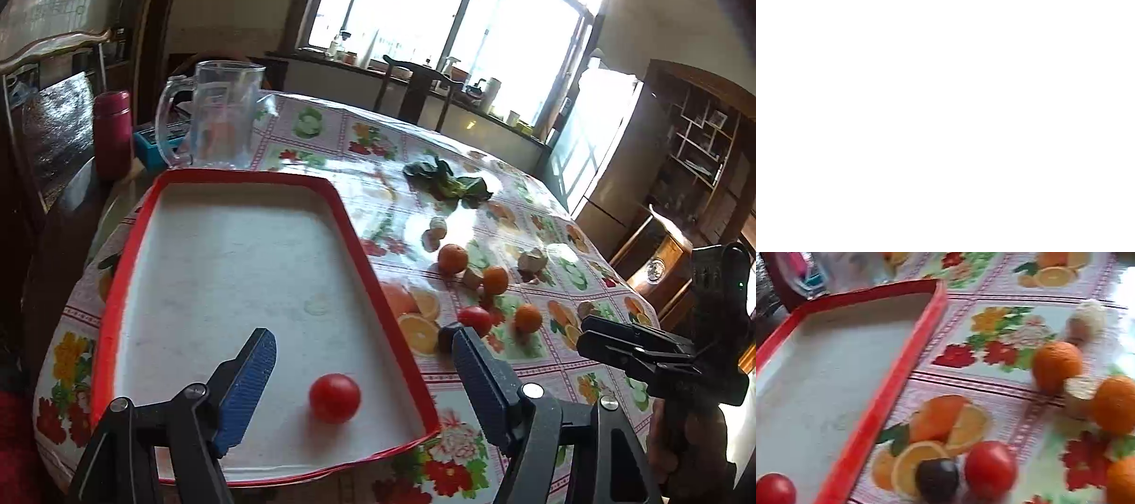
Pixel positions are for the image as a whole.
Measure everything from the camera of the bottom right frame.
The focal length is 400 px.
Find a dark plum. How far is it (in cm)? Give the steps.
Pixel: (937, 481)
Edges: (916, 484), (960, 479)
Span in pixels = √((960 - 916)² + (484 - 479)²) = 44 px
Physical span ≈ 2.6 cm
Depth = focal length × physical span / span in pixels = 400 × 2.6 / 44 = 23.6 cm
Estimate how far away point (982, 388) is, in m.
0.299
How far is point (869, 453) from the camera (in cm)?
28.0
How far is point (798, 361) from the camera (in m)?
0.409
